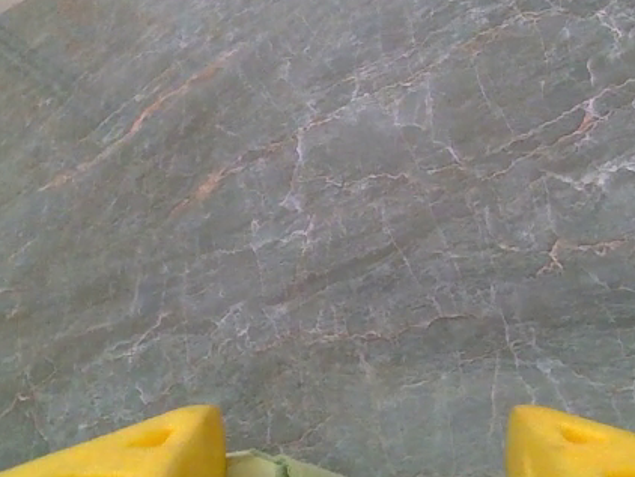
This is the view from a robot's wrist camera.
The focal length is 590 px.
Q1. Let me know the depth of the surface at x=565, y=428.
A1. 8.0 centimeters

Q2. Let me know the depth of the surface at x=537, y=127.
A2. 21.3 centimeters

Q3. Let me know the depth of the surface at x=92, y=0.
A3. 57.9 centimeters

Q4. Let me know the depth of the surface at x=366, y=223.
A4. 24.1 centimeters

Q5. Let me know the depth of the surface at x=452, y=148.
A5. 23.3 centimeters

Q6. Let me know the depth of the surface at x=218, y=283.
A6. 27.7 centimeters

